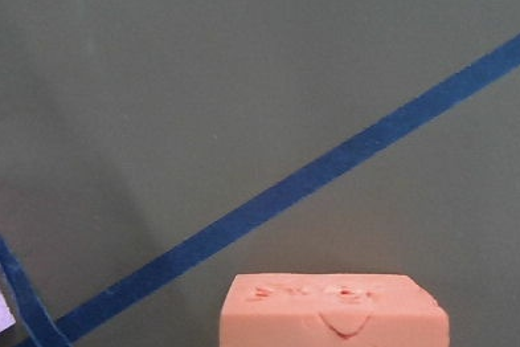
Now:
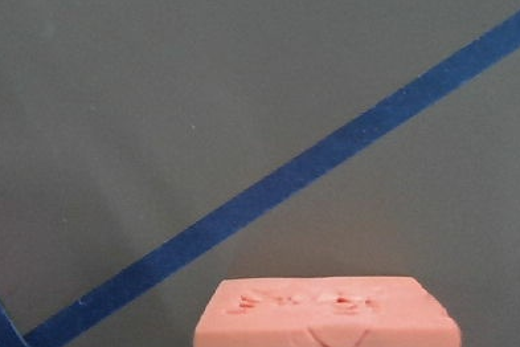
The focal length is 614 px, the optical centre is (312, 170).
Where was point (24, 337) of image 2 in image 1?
[55, 322]
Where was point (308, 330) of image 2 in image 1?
[319, 315]
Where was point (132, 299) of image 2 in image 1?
[155, 291]
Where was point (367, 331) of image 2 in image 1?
[369, 317]
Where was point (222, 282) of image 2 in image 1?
[237, 276]
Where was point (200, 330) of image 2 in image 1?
[225, 313]
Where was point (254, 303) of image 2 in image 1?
[268, 293]
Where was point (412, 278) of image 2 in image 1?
[406, 276]
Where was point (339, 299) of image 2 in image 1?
[343, 292]
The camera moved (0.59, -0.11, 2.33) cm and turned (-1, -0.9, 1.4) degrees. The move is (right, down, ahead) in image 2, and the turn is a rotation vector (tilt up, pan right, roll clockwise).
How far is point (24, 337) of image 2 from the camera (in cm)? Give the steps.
Same point in image 1: (55, 322)
Lens distortion: small
Corrected for the turn = (55, 322) rotated by (1, 0.9, -1.4) degrees = (71, 316)
Shift in x = 71 − 24 = 47 px
Pixels from centre = 71 − 312 = -241 px
Depth = (focal length × move right − pixels from centre × move ahead) ÷ shift = (614 × 0.59 − (-241) × 2.33) ÷ 47 = (362.26 − (-561.53)) ÷ 47 = 923.79 ÷ 47 = 19.7 cm
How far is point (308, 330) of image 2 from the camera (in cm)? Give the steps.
Same point in image 1: (319, 315)
Lens distortion: small
Corrected for the turn = (319, 315) rotated by (1, 0.9, -1.4) degrees = (332, 303)
Shift in y = 303 − 330 = -27 px
Pixels from centre = 303 − 170 = 133 px
Depth = (focal length × move down − pixels from centre × move ahead) ÷ shift = (614 × (-0.11) − 133 × 2.33) ÷ (-27) = (-67.54 − 309.89) ÷ (-27) = -377.43 ÷ (-27) = 14.0 cm
